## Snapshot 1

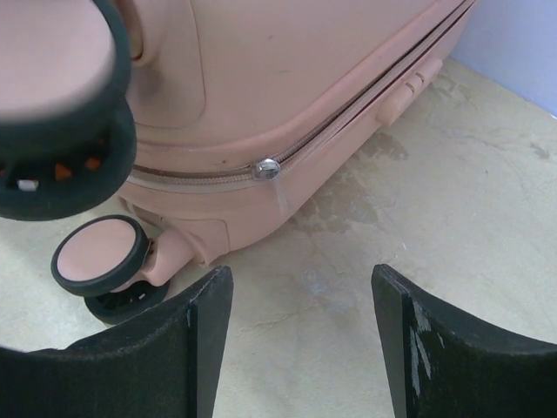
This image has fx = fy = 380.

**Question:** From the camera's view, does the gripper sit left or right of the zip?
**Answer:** right

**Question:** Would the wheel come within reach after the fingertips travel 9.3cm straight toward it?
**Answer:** no

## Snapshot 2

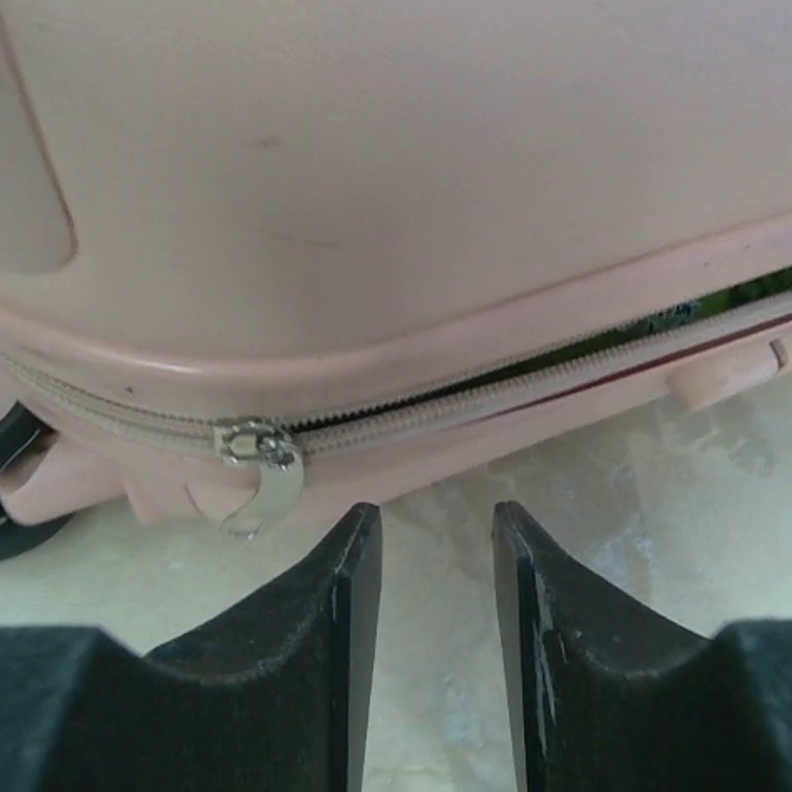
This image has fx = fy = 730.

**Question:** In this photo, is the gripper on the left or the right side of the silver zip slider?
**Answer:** right

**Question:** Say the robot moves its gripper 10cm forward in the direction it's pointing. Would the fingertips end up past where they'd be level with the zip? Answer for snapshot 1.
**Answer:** yes

